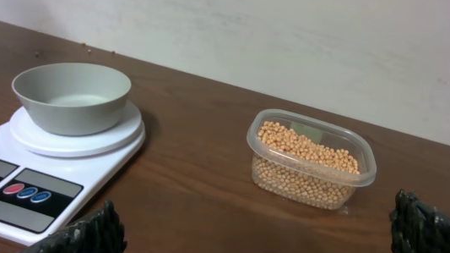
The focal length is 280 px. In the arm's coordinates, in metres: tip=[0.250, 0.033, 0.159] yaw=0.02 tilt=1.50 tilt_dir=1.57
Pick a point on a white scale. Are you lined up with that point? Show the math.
White scale: pixel (47, 169)
Spot straight below the gripper: below the image
Gap right in the image ≈ -0.186 m
Gap up in the image ≈ 0.160 m
Image right, in the arm's axes = (cos(yaw), sin(yaw)) = (cos(0.02), sin(0.02)) = (1.000, 0.020)
Image up, in the arm's axes = (-sin(yaw), cos(yaw)) = (-0.020, 1.000)
Move = gap right * image right + gap up * image up = -0.186 * (1.000, 0.020) + 0.160 * (-0.020, 1.000) = (-0.189, 0.156) m
Target = tip + move = (0.250, 0.033) + (-0.189, 0.156) = (0.061, 0.189) m
Length of the move = sqrt((-0.189)^2 + 0.156^2) = 0.245 m
Lined up (within 0.02 m)? 0.245 >= 0.02, so no
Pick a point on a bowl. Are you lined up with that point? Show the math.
Bowl: pixel (72, 93)
Spot straight below the gripper: below the image
Gap right in the image ≈ -0.224 m
Gap up in the image ≈ 0.276 m
Image right, in the arm's axes = (cos(yaw), sin(yaw)) = (cos(0.02), sin(0.02)) = (1.000, 0.020)
Image up, in the arm's axes = (-sin(yaw), cos(yaw)) = (-0.020, 1.000)
Move = gap right * image right + gap up * image up = -0.224 * (1.000, 0.020) + 0.276 * (-0.020, 1.000) = (-0.230, 0.272) m
Target = tip + move = (0.250, 0.033) + (-0.230, 0.272) = (0.020, 0.305) m
Length of the move = sqrt((-0.230)^2 + 0.272^2) = 0.356 m
Lined up (within 0.02 m)? 0.356 >= 0.02, so no
